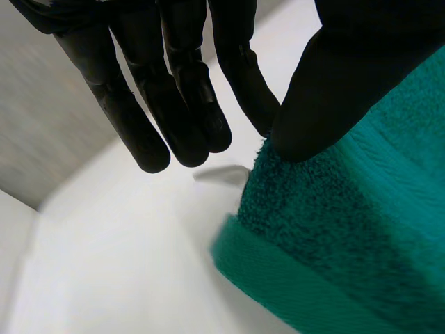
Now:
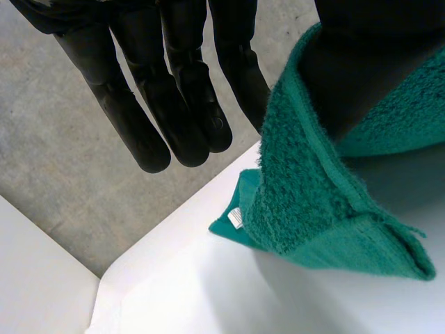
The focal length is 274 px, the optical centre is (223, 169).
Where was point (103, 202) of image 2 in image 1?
[30, 137]
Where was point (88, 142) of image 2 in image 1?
[0, 71]
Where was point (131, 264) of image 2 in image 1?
[65, 197]
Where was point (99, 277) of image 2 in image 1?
[34, 209]
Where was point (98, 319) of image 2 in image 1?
[34, 247]
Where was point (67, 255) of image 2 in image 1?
out of view
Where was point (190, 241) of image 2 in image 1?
[118, 177]
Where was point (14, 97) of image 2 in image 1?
out of view
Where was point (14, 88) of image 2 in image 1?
out of view
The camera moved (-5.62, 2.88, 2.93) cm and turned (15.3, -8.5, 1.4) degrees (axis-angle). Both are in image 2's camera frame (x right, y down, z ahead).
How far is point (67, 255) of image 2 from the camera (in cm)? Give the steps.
Match in image 1: out of view, so can't triangulate
Depth by eye ~ 53.8 cm
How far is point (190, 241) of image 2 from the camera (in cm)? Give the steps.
Match in image 1: (118, 177)
Lens distortion: small
Without the rotation = (118, 177) rotated by (-15.3, 8.5, -1.4) degrees = (160, 253)
Parallax in x = 160 - 190 = -30 px
Pixels from centre = 160 - 223 = -63 px
Depth = (focal length * move right - pixels from centre * move ahead) / parallax = (274 * (-5.62) - (-63) * 2.93) / (-30) = (-1539.88 - (-184.59)) / (-30) = -1355.29 / (-30) = 45.2 cm
